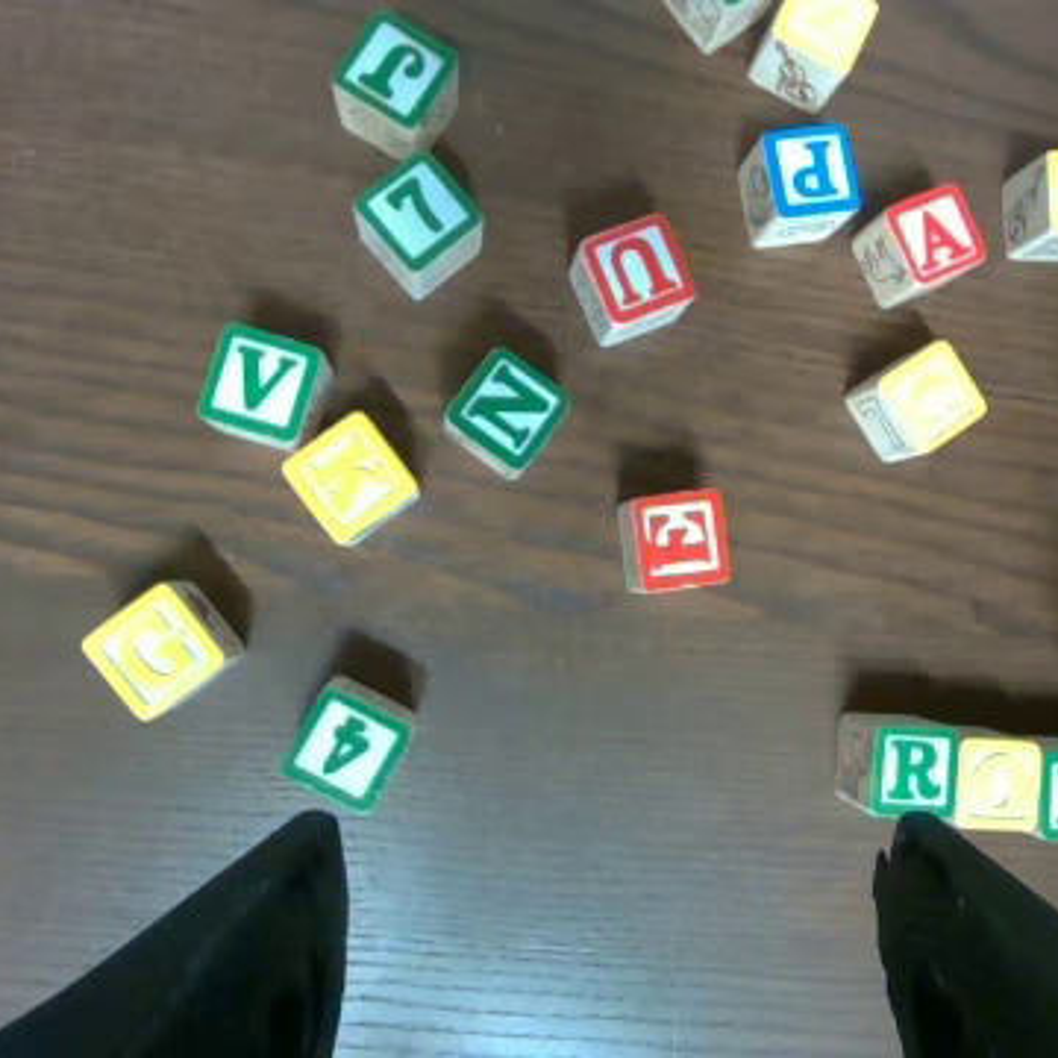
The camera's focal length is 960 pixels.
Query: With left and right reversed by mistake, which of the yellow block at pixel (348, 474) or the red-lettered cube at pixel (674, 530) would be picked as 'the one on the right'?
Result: The yellow block.
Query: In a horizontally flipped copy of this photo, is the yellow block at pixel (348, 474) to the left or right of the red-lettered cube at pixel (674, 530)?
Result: Right.
